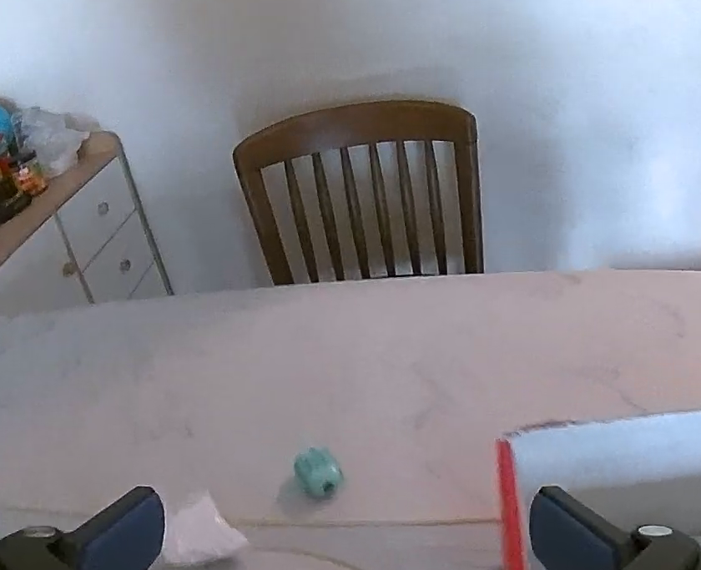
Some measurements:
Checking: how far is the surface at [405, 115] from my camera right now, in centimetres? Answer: Its depth is about 109.3 centimetres.
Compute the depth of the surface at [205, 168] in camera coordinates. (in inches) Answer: About 51.9 inches from the camera.
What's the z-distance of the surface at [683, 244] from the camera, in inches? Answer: Maybe 50.2 inches.
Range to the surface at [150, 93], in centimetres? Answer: Roughly 123.7 centimetres.
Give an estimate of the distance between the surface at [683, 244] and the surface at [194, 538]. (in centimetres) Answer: Close to 127.2 centimetres.
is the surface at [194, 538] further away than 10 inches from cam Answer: Yes
